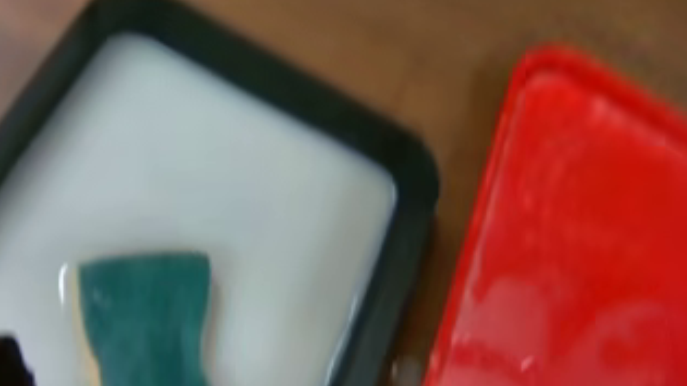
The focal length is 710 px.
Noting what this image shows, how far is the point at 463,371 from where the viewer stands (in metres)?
0.365

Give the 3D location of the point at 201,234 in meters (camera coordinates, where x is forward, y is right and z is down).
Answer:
(0.336, -0.065, 0.018)

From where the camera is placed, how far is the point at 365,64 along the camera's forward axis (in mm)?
403

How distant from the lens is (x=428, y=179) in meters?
0.355

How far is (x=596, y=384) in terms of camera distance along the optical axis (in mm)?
391

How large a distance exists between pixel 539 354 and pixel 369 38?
20.0 centimetres

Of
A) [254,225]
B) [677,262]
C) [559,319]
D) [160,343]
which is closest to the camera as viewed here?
[160,343]

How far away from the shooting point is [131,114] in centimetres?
34.0

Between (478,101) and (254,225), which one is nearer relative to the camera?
(254,225)

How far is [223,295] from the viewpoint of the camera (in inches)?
13.05

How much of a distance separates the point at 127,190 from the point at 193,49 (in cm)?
7.6

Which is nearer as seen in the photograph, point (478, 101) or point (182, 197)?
point (182, 197)

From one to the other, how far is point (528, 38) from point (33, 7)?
0.296 m

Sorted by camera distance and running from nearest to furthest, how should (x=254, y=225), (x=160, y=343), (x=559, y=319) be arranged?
1. (x=160, y=343)
2. (x=254, y=225)
3. (x=559, y=319)

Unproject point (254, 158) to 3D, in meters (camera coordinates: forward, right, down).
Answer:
(0.357, -0.044, -0.018)

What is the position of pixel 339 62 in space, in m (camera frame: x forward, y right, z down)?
(0.396, -0.002, -0.074)

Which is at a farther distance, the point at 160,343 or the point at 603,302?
the point at 603,302

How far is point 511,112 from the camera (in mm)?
426

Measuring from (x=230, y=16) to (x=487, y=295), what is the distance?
0.670 feet

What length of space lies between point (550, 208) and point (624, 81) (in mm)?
113

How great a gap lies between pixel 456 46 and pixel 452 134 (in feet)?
0.202

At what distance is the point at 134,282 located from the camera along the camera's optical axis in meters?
0.316

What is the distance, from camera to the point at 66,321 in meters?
0.304
